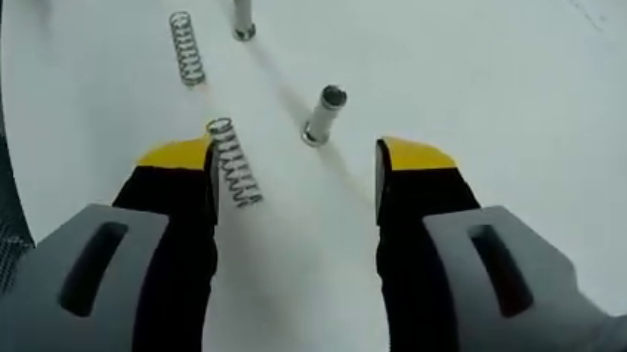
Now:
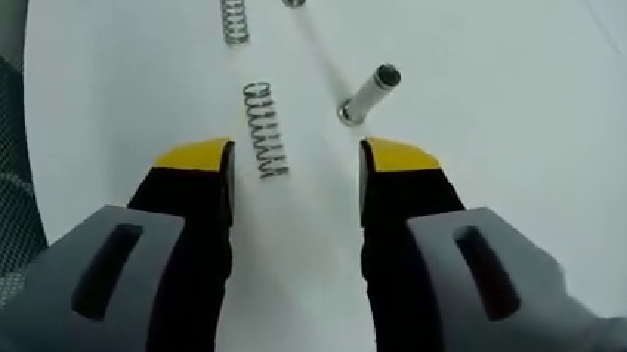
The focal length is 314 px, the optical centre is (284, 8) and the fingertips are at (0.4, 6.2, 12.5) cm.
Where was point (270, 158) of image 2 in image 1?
[242, 187]
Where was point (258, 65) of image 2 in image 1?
[216, 102]
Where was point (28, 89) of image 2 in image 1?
[12, 150]
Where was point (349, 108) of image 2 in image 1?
[311, 130]
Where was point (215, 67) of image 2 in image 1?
[176, 106]
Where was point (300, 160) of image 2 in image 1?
[271, 185]
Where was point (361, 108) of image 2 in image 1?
[323, 128]
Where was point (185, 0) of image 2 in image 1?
[141, 49]
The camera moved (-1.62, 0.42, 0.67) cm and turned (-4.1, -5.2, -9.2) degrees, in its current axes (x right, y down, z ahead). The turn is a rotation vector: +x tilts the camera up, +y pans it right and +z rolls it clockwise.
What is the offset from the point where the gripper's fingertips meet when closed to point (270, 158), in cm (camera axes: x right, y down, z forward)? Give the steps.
Same point in image 1: (242, 187)
Lens distortion: too large to triangulate
Depth ≈ 15.2 cm
Right of the camera ≈ -0.8 cm
Down from the camera ≈ 7.9 cm
From the fingertips = (right, down, depth) - fingertips = (-0.8, 7.9, 15.2) - (0.4, 6.2, 12.5) = (-1.2, 1.7, 2.7) cm
Between the fingers? no
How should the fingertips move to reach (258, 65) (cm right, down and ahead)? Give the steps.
Same point in image 1: (216, 102)
Lens distortion: too large to triangulate
Depth ≈ 18.4 cm
Right of the camera = (x - centre x) · depth / focal length = (258 - 284) · 18.4 / 314 = -1.5 cm
Down from the camera = (y - centre y) · depth / focal length = (65 - 8) · 18.4 / 314 = 3.3 cm
From the fingertips = (right, down, depth) - fingertips = (-1.5, 3.3, 18.4) - (0.4, 6.2, 12.5) = (-1.9, -2.9, 5.9) cm
Between the fingers? no
